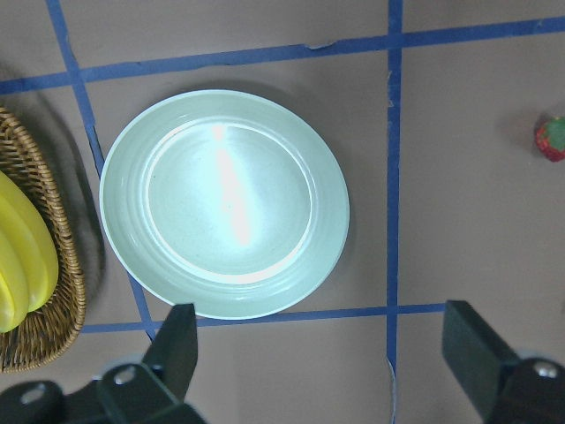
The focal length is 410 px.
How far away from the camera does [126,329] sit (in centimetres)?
41.0

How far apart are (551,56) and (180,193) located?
0.975 feet

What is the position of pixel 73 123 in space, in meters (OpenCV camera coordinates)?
(-0.170, -0.069, 0.324)

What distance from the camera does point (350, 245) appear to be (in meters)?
0.362

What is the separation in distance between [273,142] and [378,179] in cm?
9.1

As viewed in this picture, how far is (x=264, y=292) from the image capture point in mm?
367

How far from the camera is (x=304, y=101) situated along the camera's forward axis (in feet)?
1.024

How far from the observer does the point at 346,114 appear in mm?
315

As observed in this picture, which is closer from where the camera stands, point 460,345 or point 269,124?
point 460,345

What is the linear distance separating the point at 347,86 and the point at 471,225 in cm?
16.0

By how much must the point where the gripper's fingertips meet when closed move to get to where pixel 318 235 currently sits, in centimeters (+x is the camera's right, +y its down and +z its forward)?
(1.3, -1.8, 18.5)

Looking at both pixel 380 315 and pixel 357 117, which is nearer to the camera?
pixel 357 117

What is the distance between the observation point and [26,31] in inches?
11.71

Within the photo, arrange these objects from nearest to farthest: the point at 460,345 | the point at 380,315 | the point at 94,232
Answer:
1. the point at 460,345
2. the point at 94,232
3. the point at 380,315

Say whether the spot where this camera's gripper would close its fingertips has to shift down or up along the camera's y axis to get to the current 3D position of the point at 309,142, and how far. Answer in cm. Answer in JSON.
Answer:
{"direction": "up", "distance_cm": 8.9}

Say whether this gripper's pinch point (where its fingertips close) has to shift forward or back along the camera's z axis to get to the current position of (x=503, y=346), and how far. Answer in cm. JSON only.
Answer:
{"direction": "back", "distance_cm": 4.8}

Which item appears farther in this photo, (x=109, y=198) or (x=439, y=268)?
(x=439, y=268)

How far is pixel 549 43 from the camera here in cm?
29.1

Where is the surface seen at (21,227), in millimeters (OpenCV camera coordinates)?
(-207, 13, 319)

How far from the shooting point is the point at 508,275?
371mm

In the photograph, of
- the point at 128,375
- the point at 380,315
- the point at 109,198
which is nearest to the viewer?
the point at 128,375

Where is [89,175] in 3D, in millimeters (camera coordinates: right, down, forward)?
(-166, -30, 342)

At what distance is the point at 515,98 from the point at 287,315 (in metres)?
0.267

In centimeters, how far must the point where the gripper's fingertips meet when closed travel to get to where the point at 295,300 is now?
20.1

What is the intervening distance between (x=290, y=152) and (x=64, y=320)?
257mm

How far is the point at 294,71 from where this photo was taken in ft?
0.996

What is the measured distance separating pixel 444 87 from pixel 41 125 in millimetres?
312
